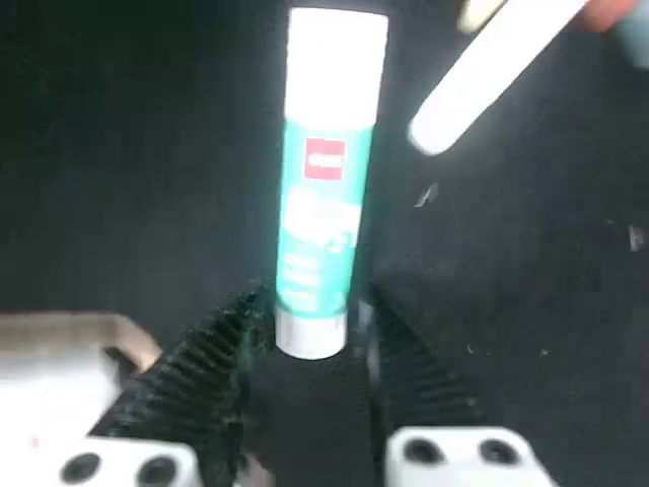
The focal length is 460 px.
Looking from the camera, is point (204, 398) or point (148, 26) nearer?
point (204, 398)

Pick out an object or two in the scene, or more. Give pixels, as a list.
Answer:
- white pen [496,72]

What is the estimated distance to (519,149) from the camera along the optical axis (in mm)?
132

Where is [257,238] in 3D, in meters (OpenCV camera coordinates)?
(-0.018, 0.001, 0.131)

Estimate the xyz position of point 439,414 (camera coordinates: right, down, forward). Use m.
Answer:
(0.023, 0.034, 0.088)

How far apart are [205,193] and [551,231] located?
0.328 ft

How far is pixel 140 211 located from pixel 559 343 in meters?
0.128

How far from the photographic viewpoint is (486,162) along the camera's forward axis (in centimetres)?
13.1

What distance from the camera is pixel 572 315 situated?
0.455 feet

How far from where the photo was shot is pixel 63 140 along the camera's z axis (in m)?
0.121

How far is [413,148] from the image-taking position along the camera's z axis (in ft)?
0.424

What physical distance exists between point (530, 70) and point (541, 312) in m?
0.070

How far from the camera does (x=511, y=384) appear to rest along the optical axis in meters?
0.141

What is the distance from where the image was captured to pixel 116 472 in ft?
0.234

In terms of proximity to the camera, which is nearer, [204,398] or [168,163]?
[204,398]

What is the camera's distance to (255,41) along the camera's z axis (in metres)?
0.122

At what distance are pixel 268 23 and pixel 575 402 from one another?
0.469ft
